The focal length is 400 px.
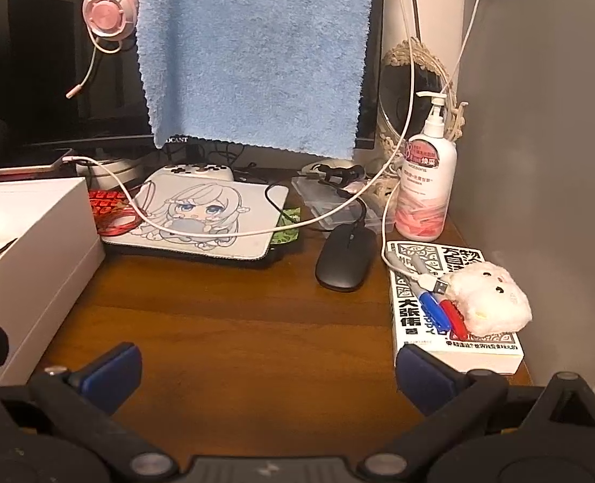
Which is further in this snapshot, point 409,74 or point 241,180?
point 241,180

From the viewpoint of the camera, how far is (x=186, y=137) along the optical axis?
0.57 meters

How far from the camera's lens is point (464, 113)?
0.54m

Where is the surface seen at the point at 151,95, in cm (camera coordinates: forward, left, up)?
(47.3, 18.8, 19.2)

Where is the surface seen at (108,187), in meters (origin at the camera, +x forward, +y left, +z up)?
(0.585, 0.300, 0.089)

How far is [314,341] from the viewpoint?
0.36 m

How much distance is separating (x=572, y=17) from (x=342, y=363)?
379 mm

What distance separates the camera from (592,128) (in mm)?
253

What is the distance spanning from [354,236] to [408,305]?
12.4cm

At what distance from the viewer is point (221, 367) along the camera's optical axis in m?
0.33

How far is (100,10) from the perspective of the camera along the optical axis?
1.368ft

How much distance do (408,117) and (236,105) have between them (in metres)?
0.24

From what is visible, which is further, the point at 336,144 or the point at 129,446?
the point at 336,144

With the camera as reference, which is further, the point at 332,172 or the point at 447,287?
the point at 332,172

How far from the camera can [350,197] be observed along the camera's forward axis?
0.56 meters

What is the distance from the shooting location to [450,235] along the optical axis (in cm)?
54.7

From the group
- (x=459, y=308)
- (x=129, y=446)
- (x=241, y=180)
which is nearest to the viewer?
(x=129, y=446)

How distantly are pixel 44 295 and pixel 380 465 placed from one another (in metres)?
0.37

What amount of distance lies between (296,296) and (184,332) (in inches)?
4.88

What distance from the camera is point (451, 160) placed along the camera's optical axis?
46.4cm

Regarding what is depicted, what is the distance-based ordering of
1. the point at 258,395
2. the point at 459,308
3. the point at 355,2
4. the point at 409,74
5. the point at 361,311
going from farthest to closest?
the point at 409,74
the point at 355,2
the point at 361,311
the point at 459,308
the point at 258,395

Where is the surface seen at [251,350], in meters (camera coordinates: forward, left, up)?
(0.350, 0.041, -0.098)

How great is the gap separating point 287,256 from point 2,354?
36.7 centimetres
